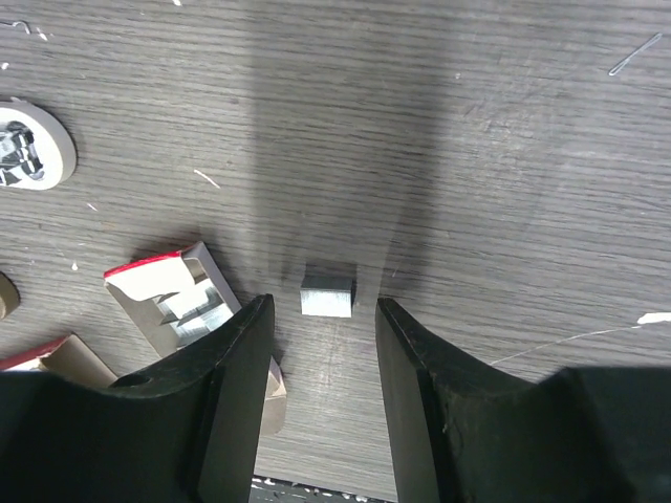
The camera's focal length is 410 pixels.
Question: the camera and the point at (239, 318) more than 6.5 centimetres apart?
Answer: yes

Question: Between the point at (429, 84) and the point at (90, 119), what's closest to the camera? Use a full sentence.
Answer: When the point at (429, 84) and the point at (90, 119) are compared by distance to the camera, the closer is the point at (429, 84).

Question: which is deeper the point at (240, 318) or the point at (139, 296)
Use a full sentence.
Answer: Ranking the point at (240, 318) and the point at (139, 296) by depth, the farther comes out as the point at (139, 296).

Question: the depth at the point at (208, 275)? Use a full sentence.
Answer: The point at (208, 275) appears at a camera distance of 15.2 centimetres.

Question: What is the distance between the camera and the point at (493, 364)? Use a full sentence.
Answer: From the lens, the point at (493, 364) is about 16.3 centimetres away.

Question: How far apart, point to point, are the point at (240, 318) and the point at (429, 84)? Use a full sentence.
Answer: Taking depth into account, the point at (240, 318) and the point at (429, 84) are 8.4 centimetres apart.

